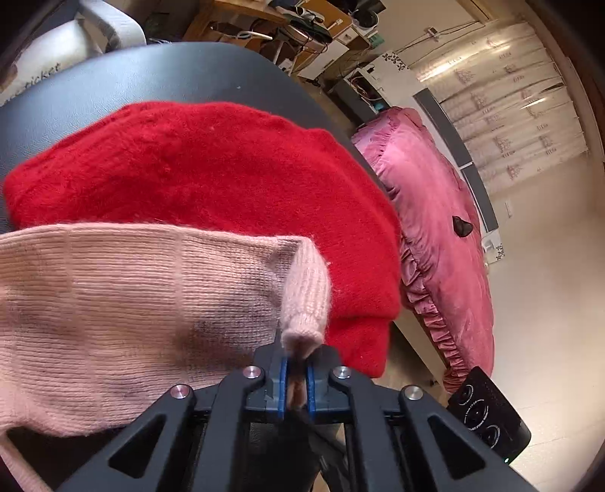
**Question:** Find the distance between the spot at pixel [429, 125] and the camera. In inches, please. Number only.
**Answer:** 72.4

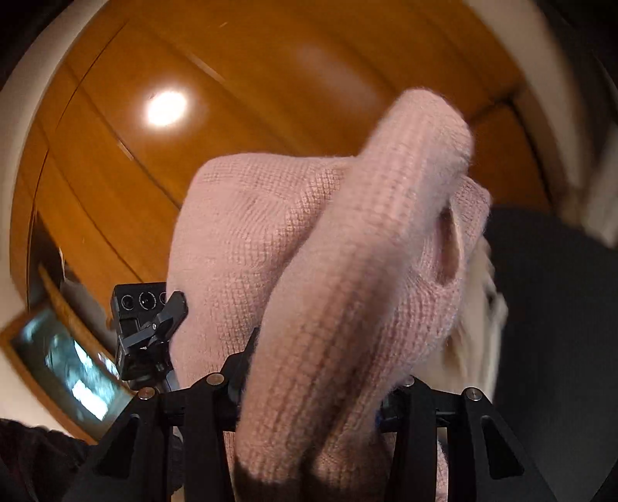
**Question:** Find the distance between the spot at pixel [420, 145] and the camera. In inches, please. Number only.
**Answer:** 2.7

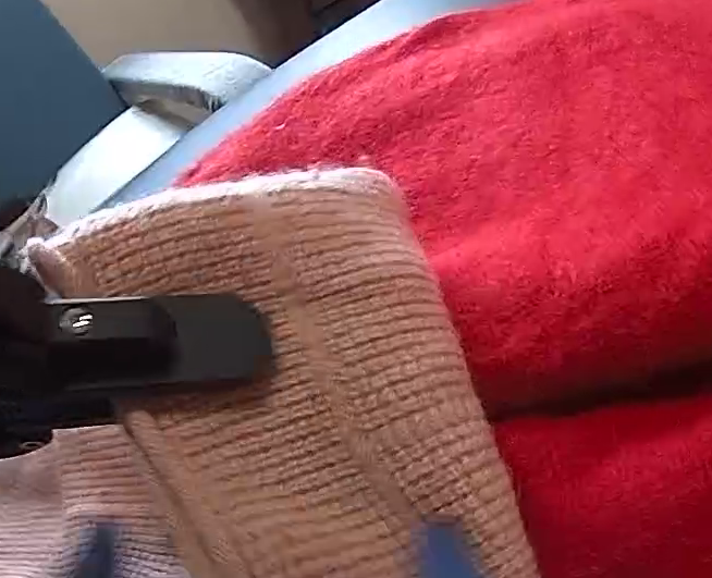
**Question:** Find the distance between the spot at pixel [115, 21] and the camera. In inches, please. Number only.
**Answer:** 51.8

